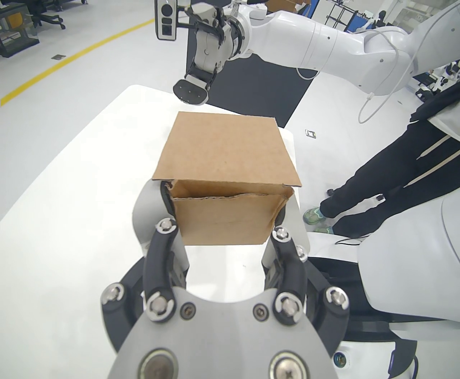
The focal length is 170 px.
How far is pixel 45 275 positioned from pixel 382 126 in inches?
155.33

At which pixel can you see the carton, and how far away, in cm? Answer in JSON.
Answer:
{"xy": [227, 158], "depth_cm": 10.7}

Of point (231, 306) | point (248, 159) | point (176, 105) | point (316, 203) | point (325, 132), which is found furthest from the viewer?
point (325, 132)

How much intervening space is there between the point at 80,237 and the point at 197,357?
361 mm

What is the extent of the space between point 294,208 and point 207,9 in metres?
0.270

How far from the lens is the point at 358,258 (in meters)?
0.372

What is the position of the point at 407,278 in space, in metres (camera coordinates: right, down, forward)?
(0.294, 0.140, 0.249)

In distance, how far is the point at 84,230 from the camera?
308mm

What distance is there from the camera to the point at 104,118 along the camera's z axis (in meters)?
0.461

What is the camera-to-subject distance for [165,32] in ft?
0.930

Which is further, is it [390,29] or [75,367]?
[390,29]

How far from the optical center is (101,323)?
0.798 feet

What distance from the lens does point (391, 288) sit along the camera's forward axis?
27.6 cm

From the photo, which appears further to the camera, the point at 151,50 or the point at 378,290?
the point at 151,50

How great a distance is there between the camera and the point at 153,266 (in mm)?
68

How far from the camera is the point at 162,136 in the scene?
0.473m

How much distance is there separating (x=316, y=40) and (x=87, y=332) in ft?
2.100

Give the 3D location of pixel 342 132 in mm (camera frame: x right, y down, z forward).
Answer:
(1515, -759, 2151)
